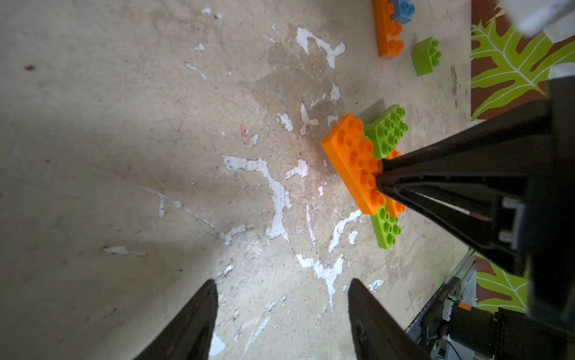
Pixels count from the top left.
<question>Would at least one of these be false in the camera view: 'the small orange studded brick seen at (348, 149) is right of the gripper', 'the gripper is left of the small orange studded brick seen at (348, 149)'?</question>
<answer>No.</answer>
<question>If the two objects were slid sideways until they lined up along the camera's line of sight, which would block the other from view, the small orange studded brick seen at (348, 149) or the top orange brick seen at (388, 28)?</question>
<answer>The small orange studded brick.</answer>
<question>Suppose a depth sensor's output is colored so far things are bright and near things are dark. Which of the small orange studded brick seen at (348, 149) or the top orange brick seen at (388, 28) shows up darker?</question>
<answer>The small orange studded brick.</answer>
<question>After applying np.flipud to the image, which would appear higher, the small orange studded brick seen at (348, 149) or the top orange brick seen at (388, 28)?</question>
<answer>The small orange studded brick.</answer>
